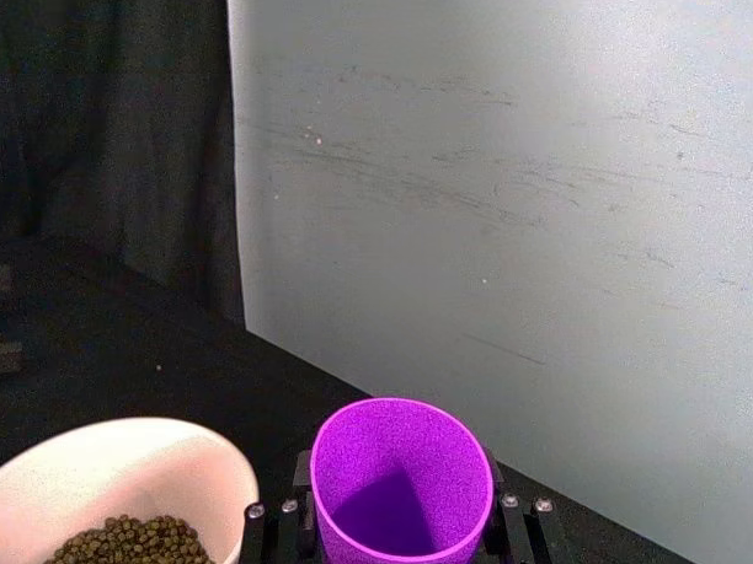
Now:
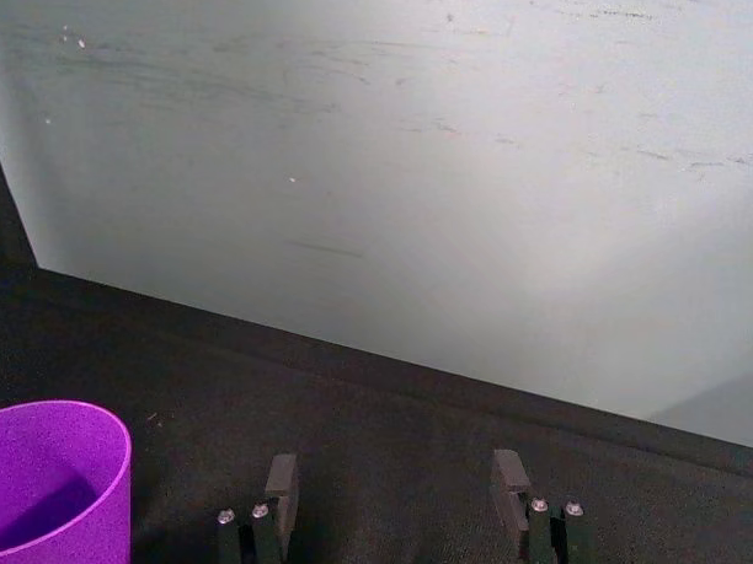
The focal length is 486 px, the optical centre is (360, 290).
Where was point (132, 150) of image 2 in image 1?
[341, 231]
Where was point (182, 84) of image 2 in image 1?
[398, 183]
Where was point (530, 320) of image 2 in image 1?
[731, 472]
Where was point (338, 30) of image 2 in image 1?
[557, 154]
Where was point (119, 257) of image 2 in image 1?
[309, 318]
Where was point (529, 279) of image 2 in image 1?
[736, 428]
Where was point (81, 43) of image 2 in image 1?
[319, 141]
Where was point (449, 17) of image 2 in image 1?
[680, 155]
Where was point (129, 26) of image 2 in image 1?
[362, 131]
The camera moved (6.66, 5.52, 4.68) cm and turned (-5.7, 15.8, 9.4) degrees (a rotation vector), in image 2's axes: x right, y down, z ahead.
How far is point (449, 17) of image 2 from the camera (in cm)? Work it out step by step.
Match in image 1: (680, 155)
Lens distortion: small
With the camera's turn undone = (680, 155) rotated by (5.7, -15.8, -9.4) degrees = (495, 85)
Disparity in y = 85 − 17 = 68 px
Pixels from centre = 85 − 290 = -205 px
Depth = (focal length × move down − pixels from centre × move ahead) / disparity = (486 × 5.52 − (-205) × 4.68) / 68 = (2682.72 − (-959.4)) / 68 = 3642.12 / 68 = 53.6 cm
